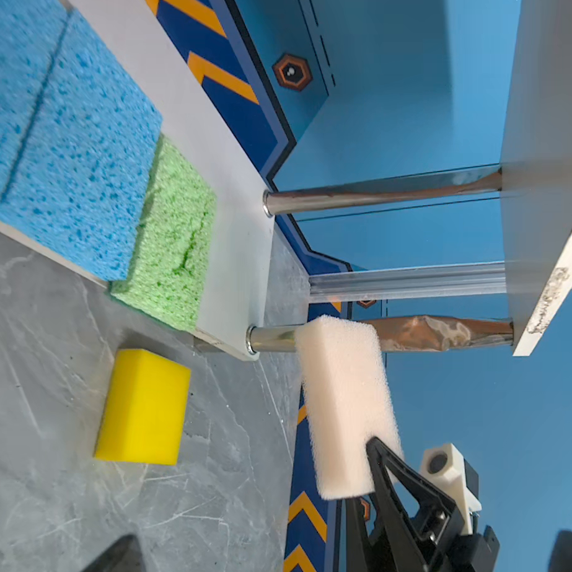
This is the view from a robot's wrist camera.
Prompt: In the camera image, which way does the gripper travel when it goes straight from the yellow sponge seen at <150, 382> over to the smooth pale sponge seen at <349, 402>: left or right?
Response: right

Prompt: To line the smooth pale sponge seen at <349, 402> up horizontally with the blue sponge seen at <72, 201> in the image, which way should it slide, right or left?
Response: left

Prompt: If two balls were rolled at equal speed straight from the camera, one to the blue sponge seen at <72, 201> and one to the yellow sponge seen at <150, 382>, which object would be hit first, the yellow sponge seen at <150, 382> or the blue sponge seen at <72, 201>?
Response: the blue sponge

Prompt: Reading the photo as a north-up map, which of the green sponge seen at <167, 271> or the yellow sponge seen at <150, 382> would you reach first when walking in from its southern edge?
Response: the yellow sponge

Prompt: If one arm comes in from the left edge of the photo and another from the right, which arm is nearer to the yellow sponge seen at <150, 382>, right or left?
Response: left

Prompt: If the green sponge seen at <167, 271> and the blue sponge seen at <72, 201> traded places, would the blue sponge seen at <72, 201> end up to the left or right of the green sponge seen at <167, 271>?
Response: right

